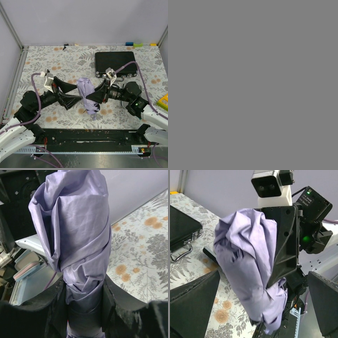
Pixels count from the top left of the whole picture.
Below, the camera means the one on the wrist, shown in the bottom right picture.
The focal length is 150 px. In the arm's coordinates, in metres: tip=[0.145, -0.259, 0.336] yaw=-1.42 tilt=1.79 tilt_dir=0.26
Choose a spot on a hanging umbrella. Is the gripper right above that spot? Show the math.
Hanging umbrella: pixel (251, 268)
Where the gripper would land: (255, 284)
Offset right in the picture ≈ -0.013 m
Offset up in the picture ≈ 0.000 m
Picture right, in the arm's axes = (cos(yaw), sin(yaw)) = (cos(-1.42), sin(-1.42)) = (0.150, -0.989)
Picture up, in the arm's axes = (-sin(yaw), cos(yaw)) = (0.989, 0.150)
Move = offset right × picture right + offset up × picture up = -0.013 × (0.150, -0.989) + 0.000 × (0.989, 0.150) = (-0.002, 0.013) m
Goal = tip + move = (0.145, -0.259) + (-0.002, 0.013) = (0.143, -0.246) m
Length of the move = √((-0.002)² + 0.013²) = 0.013 m
Lined up (within 0.02 m)? 0.013 < 0.02, so yes
